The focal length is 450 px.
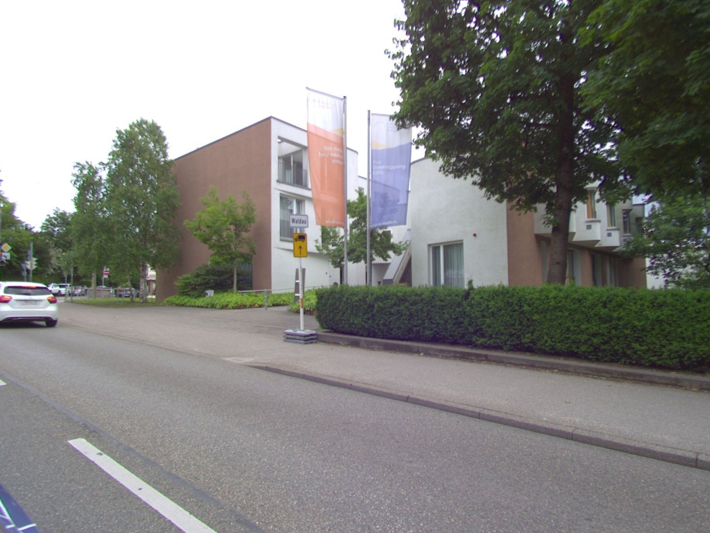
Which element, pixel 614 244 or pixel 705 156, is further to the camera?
pixel 614 244

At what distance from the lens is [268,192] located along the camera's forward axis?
24.2m

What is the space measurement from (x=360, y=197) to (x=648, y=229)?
2045 centimetres

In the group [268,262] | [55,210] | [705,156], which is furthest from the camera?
[55,210]

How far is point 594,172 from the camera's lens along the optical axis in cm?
1510

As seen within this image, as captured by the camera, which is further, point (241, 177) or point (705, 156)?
point (241, 177)

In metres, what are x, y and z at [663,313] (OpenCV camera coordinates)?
(4.67, 0.69, 6.89)

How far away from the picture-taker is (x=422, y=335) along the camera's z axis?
980 centimetres

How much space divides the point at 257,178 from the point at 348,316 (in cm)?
1619

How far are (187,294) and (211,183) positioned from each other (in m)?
7.29

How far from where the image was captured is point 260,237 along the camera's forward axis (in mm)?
24581

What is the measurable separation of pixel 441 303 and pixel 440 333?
634 mm

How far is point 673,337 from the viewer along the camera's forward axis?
6.87 metres

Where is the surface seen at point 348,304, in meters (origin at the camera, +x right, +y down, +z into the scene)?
(-0.17, 0.89, 10.84)

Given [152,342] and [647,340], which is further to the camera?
[152,342]

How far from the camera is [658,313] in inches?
272

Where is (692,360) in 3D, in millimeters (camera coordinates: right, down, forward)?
(5074, 1378, 6847)

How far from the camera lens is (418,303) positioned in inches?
381

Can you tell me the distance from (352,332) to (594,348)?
543 centimetres

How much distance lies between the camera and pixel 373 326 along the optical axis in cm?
1040

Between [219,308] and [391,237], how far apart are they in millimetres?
9041

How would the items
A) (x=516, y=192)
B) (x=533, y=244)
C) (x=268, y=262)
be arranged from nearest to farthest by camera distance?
(x=516, y=192), (x=533, y=244), (x=268, y=262)

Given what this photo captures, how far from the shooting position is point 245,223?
23029 mm
